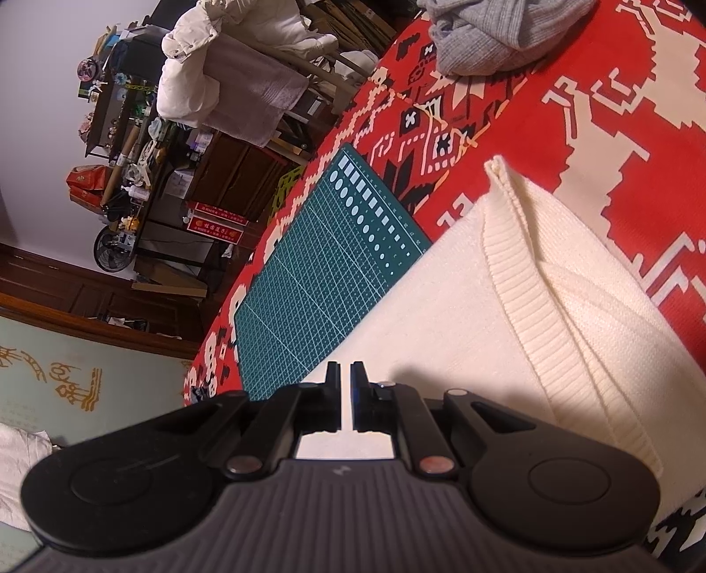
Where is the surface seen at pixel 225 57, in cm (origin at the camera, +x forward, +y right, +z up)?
(72.6, -33.1, 66.5)

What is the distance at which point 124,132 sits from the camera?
5.334ft

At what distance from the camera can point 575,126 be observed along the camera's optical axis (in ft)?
0.469

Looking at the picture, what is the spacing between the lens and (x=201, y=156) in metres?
1.746

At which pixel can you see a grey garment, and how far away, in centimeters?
[493,35], 15.1 centimeters

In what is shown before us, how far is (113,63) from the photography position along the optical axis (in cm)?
108.1

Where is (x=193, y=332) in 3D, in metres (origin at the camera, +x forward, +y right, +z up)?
(2.458, -1.191, -0.339)

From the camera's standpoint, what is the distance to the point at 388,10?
1250 millimetres

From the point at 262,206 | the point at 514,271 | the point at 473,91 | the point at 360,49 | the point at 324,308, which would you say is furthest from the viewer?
the point at 262,206

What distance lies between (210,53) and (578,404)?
103.9 cm

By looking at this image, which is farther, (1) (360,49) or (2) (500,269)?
(1) (360,49)

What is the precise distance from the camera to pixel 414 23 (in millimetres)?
300

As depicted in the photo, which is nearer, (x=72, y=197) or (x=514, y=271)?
(x=514, y=271)

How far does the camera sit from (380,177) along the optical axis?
0.945 feet

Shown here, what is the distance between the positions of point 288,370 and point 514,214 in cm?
26.8

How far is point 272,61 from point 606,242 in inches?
38.89

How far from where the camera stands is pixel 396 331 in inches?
8.40

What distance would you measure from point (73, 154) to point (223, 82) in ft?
5.774
